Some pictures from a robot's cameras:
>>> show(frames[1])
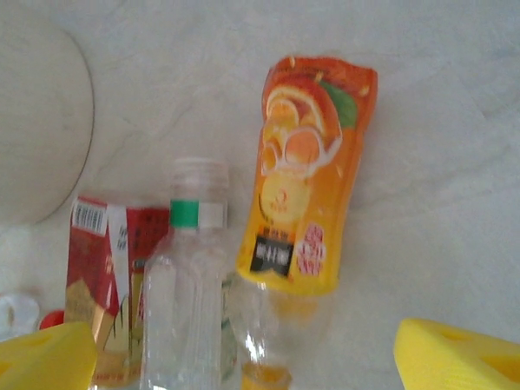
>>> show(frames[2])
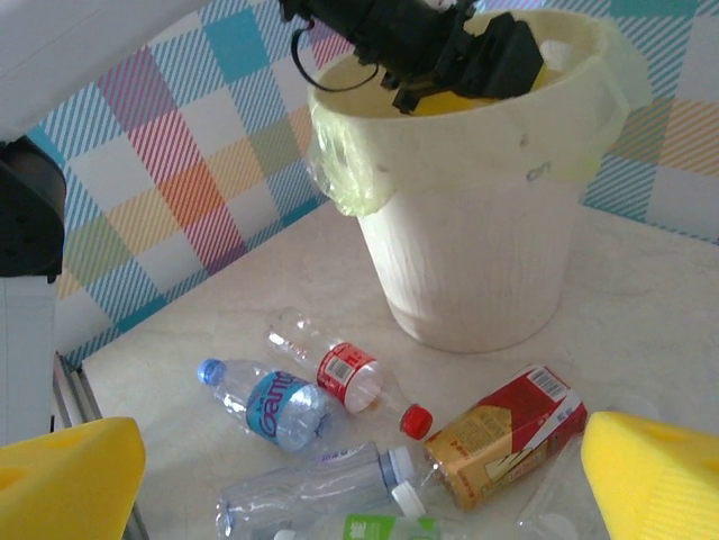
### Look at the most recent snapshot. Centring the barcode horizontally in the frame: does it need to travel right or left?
left

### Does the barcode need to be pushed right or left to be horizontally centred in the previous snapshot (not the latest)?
right

